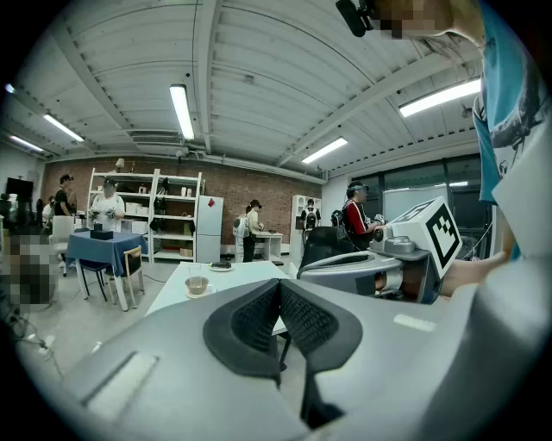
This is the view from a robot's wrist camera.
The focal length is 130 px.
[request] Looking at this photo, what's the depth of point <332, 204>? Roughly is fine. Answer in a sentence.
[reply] Point <332, 204> lies at roughly 418 cm from the camera.
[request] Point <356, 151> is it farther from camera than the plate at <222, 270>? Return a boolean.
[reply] True
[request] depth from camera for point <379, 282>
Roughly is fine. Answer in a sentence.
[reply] Looking through the camera, point <379, 282> is about 10 cm away.
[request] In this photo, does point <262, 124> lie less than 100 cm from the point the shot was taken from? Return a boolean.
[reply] False
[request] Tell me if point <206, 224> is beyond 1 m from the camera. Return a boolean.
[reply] True
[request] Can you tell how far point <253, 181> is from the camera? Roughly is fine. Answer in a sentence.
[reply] The distance between the lens and point <253, 181> is 359 cm.
